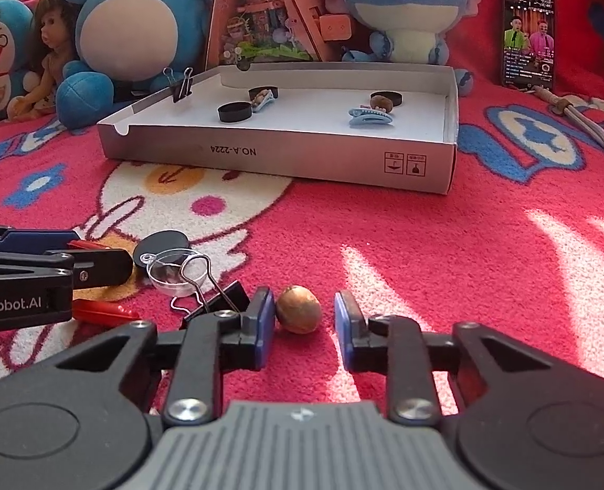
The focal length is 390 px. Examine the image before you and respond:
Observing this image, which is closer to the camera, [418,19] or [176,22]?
[418,19]

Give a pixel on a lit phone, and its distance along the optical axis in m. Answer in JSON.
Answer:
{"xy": [529, 35], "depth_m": 0.398}

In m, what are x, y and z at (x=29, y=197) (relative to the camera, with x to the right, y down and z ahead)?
(-0.244, -0.035, 0.287)

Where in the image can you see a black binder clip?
[219,297]

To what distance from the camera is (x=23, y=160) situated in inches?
14.39

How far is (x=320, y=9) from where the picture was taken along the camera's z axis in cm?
45.8

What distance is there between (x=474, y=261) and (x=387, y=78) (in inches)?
11.58

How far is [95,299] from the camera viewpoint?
185 millimetres

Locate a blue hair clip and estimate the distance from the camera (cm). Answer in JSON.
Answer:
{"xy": [371, 116], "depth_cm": 32.8}

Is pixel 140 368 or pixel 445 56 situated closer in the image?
pixel 140 368

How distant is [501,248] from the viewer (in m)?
0.19

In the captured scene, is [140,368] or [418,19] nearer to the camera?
[140,368]

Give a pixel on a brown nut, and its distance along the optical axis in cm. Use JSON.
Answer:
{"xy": [299, 308], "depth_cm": 15.0}

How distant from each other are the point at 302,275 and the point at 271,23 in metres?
0.38

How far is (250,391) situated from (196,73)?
483 millimetres

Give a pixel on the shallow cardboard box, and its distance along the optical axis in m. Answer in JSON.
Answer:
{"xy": [277, 155], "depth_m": 0.261}

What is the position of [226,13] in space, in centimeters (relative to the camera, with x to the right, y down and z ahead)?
(-10.0, -30.0, 44.1)

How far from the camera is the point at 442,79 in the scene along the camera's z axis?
1.265ft

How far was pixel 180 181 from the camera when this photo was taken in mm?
280

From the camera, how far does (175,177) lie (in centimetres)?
28.4

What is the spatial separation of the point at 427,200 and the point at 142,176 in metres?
0.22

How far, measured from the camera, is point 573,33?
383mm
